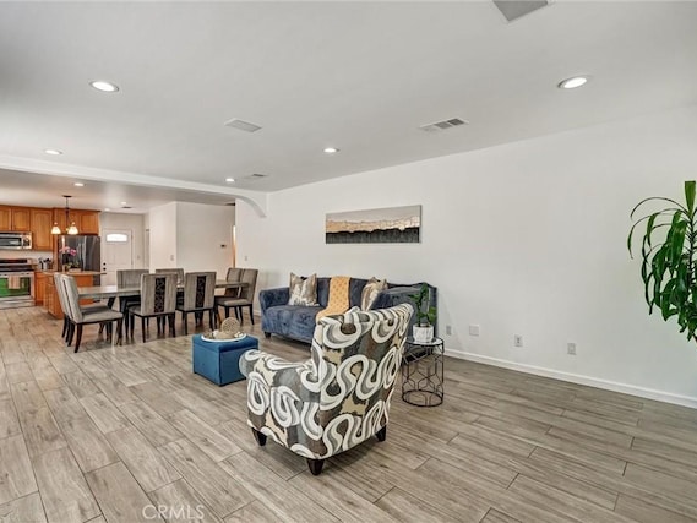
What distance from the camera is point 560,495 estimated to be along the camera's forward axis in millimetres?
2021

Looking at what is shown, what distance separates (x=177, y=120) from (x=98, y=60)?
3.42 ft

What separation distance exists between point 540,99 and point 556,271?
1.75 m

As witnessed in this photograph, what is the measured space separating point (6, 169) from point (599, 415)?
22.2ft

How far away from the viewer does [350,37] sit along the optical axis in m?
2.02

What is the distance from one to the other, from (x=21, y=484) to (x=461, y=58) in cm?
361

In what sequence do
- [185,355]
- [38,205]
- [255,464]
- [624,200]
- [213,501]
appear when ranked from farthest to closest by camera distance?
[38,205] → [185,355] → [624,200] → [255,464] → [213,501]

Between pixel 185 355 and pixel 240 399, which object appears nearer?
pixel 240 399

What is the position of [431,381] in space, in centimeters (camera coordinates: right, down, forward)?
(85, 123, 375)

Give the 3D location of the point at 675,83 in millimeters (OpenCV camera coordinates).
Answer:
(2381, -1297, 2754)

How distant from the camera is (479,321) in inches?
172

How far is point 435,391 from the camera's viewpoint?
3.46 metres

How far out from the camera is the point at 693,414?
10.0 ft

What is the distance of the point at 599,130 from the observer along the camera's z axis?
11.7 feet

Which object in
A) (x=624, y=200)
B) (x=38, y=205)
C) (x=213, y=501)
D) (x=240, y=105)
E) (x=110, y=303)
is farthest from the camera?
(x=38, y=205)

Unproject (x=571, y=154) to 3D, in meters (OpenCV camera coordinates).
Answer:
(2.22, -1.07, 3.72)

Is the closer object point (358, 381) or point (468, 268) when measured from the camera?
point (358, 381)

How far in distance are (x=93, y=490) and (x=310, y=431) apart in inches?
48.7

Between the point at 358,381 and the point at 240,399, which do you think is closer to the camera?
the point at 358,381

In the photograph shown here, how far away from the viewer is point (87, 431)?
256 cm

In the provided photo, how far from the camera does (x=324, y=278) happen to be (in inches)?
223

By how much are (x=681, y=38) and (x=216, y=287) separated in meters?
5.83

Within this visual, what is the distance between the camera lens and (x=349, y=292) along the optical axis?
5143 mm
